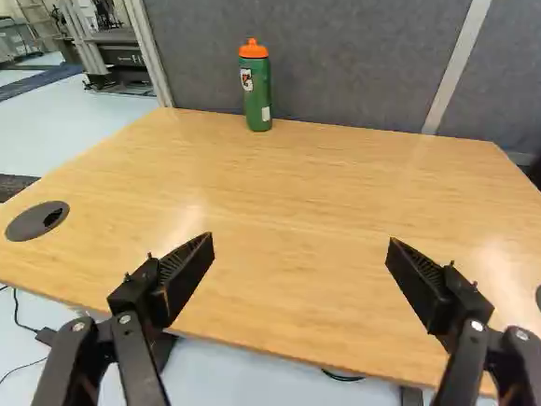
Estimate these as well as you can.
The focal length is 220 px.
Would a rightward swipe starting at the green bottle seen at (256, 89), as seen by the camera, head toward the grey partition?
Yes.
Suppose the picture is spun 180°: on which side of the grey partition does the green bottle seen at (256, 89) land, right or left?
Right.
